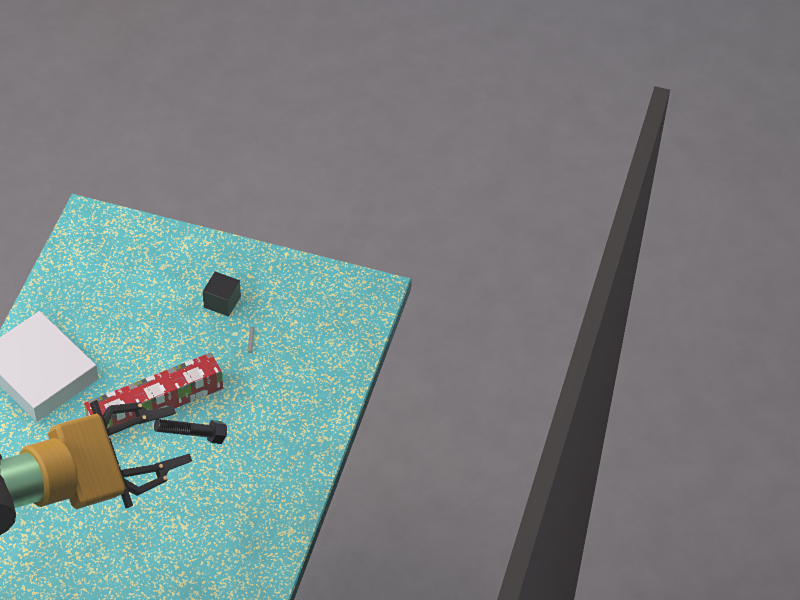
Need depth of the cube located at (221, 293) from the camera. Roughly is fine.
9 ft
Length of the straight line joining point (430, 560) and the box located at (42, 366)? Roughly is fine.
4 ft
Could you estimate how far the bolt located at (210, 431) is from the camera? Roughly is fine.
8 ft
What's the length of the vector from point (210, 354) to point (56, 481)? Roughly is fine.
2 ft
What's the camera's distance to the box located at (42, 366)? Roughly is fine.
9 ft
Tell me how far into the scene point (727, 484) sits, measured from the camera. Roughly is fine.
13 ft
